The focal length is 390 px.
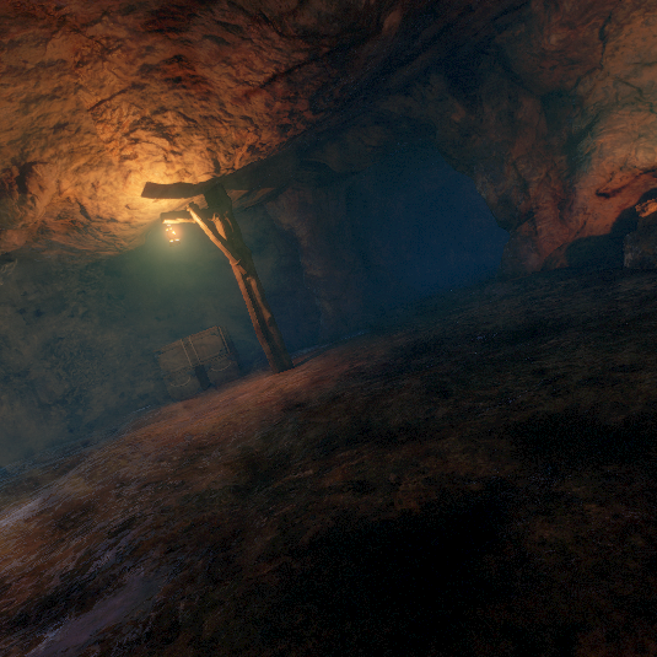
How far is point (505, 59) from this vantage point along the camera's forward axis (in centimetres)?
889

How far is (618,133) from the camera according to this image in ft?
27.1

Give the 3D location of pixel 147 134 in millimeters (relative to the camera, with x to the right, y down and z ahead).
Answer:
(-3202, -3421, 7126)

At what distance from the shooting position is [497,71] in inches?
357

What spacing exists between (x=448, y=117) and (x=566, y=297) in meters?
5.71

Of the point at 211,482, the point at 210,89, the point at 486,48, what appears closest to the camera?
the point at 211,482

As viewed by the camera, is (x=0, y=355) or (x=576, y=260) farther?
(x=0, y=355)

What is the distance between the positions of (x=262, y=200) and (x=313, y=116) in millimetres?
4567

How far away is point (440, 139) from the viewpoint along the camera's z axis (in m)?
10.1

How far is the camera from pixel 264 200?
1221 cm

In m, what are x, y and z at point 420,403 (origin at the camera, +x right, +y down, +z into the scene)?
(0.88, 0.73, 3.74)

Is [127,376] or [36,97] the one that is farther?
[127,376]

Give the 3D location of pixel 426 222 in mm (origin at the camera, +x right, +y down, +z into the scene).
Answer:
(4681, -4985, 19049)

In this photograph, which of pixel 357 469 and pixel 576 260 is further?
pixel 576 260

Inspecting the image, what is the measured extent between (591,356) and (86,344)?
1607cm

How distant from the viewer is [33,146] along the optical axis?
636 centimetres

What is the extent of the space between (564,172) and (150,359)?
46.6 ft

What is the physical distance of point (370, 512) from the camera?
2.26 meters

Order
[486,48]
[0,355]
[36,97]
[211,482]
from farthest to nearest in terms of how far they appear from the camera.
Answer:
[0,355] > [486,48] > [36,97] > [211,482]

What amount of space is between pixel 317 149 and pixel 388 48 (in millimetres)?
4772

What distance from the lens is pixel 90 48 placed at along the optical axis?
5396 mm

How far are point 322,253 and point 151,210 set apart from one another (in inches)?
218

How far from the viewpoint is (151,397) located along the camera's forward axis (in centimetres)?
1360
